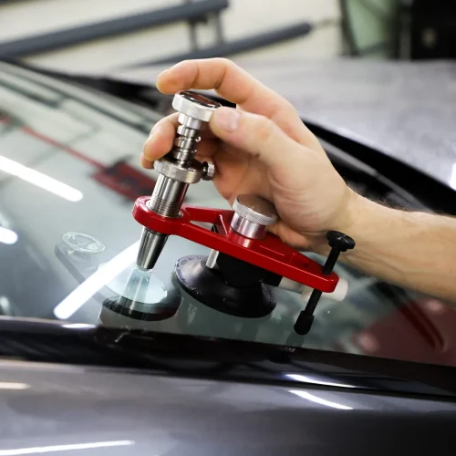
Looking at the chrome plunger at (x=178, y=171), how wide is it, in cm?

3.5cm

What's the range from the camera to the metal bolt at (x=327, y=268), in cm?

59.3cm

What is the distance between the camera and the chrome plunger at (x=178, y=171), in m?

0.558m

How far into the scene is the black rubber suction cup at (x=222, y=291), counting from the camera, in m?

0.596m

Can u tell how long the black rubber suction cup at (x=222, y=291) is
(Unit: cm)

7.0cm

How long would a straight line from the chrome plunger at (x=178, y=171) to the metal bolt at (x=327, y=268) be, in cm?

11.9cm

